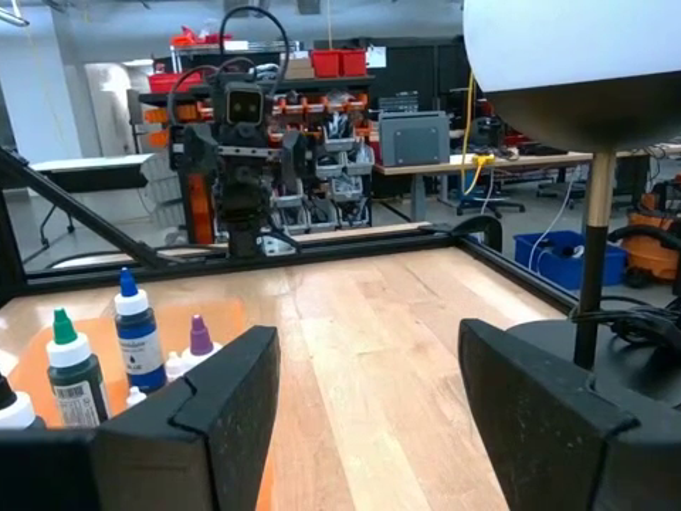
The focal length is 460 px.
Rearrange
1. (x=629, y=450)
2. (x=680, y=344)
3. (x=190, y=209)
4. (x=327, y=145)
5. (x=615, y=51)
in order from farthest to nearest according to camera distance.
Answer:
(x=190, y=209) → (x=327, y=145) → (x=680, y=344) → (x=615, y=51) → (x=629, y=450)

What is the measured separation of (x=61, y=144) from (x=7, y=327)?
4.64m

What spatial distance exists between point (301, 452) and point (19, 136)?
5199mm

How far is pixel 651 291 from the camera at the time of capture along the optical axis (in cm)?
253.7

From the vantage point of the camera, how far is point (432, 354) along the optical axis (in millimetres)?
469

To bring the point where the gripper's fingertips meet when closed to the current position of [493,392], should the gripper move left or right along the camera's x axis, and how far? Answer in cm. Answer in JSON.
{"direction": "right", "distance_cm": 2.2}

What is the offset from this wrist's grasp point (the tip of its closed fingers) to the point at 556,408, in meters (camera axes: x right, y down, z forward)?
(0.025, 0.004, -0.040)

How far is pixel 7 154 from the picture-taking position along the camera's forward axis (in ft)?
2.10

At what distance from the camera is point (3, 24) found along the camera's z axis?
13.600ft

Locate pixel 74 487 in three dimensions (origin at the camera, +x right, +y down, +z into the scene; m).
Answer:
(-0.021, 0.018, 0.035)

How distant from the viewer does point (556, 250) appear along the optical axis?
8.966 ft

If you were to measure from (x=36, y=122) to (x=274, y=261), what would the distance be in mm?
4750

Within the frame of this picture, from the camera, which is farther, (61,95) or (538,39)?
(61,95)

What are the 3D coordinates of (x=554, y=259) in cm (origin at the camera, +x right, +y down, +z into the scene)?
(120.1, 2.0, 261.8)

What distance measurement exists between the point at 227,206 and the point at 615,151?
528 mm

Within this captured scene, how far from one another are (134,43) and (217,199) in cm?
446.2

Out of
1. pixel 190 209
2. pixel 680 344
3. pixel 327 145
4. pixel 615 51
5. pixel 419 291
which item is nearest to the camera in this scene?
pixel 615 51

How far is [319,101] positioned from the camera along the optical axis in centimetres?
220.1

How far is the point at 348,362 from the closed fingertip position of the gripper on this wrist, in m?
0.36

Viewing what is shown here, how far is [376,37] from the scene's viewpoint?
4343 millimetres

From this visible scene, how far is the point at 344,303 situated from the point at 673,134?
0.40 meters

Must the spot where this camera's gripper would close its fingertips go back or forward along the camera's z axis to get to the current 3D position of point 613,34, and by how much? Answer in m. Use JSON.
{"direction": "forward", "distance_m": 0.153}

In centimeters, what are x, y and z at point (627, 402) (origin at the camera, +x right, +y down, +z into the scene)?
(4.1, 2.1, 6.7)

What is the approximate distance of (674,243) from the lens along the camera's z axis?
240.2 centimetres

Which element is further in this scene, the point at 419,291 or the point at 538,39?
the point at 419,291

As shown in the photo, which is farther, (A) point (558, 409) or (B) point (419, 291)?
(B) point (419, 291)

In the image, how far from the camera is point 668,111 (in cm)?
27.8
